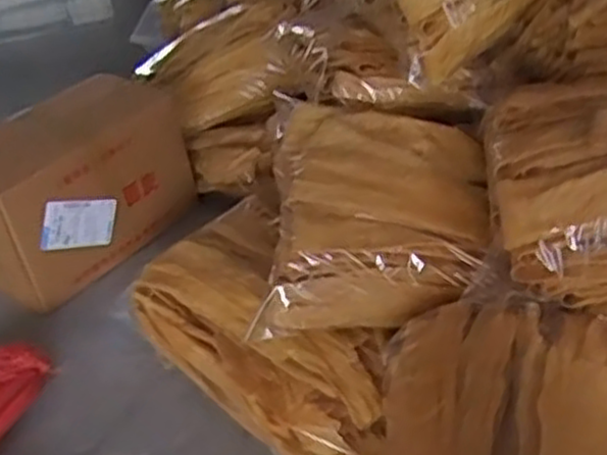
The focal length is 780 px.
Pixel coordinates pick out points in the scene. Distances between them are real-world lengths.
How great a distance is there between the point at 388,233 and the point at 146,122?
0.543m

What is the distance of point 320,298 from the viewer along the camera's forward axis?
870 millimetres

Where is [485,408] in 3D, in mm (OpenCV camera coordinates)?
(174, 174, 732)

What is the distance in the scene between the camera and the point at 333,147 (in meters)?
0.968

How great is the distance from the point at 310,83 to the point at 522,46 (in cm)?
31.2

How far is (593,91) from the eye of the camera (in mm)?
823

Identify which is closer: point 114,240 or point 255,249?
point 255,249

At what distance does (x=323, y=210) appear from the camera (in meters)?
0.902

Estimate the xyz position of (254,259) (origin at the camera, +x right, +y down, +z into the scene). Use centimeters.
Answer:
(-6.3, 4.2, 102.8)

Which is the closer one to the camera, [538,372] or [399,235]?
[538,372]

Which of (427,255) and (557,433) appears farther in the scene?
(427,255)

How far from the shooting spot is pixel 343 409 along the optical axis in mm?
849

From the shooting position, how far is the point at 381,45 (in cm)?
106.7

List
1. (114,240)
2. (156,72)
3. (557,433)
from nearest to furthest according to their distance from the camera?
(557,433), (114,240), (156,72)

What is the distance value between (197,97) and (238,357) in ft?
2.285

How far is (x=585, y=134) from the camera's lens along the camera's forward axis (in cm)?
80.5

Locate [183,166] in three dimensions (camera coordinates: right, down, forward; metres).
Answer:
(-0.208, -0.106, 1.373)

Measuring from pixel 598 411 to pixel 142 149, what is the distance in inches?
32.48

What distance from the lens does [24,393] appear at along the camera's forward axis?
3.458 ft

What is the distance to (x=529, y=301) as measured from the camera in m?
0.815

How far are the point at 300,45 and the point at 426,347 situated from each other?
0.564 m

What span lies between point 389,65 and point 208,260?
1.195 feet

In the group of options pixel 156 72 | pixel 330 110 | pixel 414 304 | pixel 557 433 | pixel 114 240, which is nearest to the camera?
pixel 557 433
